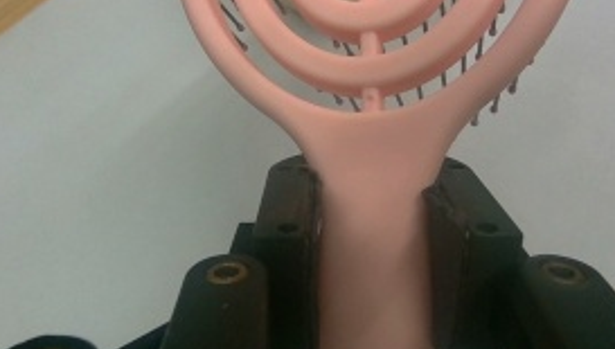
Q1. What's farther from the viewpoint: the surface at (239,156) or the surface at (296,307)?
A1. The surface at (239,156).

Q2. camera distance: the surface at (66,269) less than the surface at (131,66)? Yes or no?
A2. Yes.

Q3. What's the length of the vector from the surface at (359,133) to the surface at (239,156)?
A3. Around 5.6 inches.

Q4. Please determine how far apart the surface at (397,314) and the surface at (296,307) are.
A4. Around 0.7 inches.

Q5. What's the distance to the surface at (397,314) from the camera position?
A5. Around 3.2 inches.

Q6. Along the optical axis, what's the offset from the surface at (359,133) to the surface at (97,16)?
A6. Around 8.1 inches.

